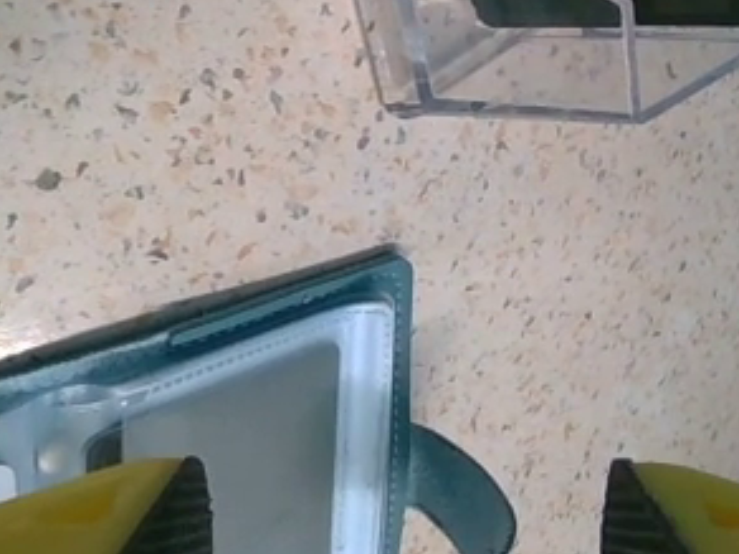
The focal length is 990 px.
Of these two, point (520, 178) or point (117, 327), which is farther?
point (520, 178)

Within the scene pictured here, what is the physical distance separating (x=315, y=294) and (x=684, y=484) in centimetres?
11.0

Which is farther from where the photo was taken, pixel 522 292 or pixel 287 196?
pixel 522 292

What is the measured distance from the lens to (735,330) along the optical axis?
335mm

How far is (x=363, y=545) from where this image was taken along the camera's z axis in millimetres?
216

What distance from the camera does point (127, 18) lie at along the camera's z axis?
0.477 ft

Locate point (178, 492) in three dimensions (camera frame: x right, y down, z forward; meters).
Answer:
(-0.016, 0.018, 0.085)

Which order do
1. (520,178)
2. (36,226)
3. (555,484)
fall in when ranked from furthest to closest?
1. (555,484)
2. (520,178)
3. (36,226)

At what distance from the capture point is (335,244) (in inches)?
7.56

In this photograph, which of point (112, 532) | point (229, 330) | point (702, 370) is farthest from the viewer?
point (702, 370)

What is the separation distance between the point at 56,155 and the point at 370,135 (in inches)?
2.49

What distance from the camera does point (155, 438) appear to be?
0.165 metres

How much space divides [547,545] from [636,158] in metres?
0.115

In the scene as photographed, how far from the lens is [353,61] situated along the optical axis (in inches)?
7.03

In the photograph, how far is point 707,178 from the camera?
0.939ft

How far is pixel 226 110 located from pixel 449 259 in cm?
7.2

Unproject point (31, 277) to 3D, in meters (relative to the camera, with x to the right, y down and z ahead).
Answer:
(-0.051, 0.000, 0.151)

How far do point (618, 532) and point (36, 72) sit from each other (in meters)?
0.100

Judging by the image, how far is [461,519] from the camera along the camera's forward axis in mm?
219

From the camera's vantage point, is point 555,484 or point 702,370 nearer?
point 555,484

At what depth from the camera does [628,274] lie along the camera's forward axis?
27.4cm

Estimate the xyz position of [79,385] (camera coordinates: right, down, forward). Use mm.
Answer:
(-45, 16, 157)

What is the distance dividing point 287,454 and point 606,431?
0.446 feet
